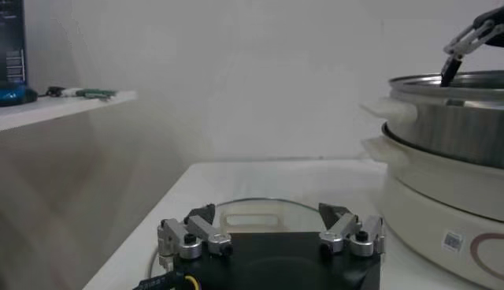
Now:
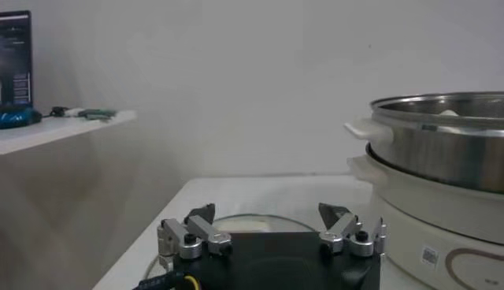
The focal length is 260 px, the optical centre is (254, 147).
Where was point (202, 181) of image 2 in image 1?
[206, 165]
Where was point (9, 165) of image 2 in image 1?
[6, 149]
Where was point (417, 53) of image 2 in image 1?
[433, 32]
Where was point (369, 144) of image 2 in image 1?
[386, 124]
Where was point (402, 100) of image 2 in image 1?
[422, 79]
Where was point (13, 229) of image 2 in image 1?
[13, 213]
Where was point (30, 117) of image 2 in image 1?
[25, 95]
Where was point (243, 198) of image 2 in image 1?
[249, 183]
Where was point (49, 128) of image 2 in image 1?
[46, 106]
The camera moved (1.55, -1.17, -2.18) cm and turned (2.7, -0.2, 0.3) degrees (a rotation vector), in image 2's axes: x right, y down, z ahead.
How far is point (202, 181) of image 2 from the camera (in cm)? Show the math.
Same point in image 1: (206, 165)
Lens distortion: small
Without the rotation = (206, 165) rotated by (-2.7, 0.2, -0.3) degrees = (207, 178)
Shift in x = 207 - 202 = 5 px, too small to triangulate
Estimated depth: about 71.4 cm
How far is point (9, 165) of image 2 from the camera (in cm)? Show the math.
Same point in image 1: (6, 149)
Lens distortion: small
Without the rotation = (6, 149) rotated by (-2.7, 0.2, -0.3) degrees = (7, 163)
Shift in x = 7 - 9 = -2 px, too small to triangulate
Estimated depth: about 81.9 cm
